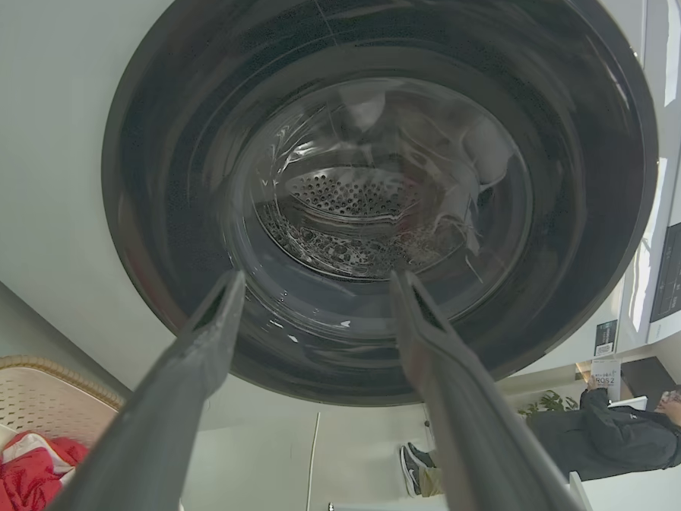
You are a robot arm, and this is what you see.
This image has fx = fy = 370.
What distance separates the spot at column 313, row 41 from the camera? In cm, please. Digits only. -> 26.6
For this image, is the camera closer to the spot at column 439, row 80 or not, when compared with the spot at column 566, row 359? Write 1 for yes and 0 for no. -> 1
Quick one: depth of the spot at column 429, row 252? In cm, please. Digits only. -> 43.8
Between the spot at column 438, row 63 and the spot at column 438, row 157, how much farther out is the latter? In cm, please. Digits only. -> 8.1
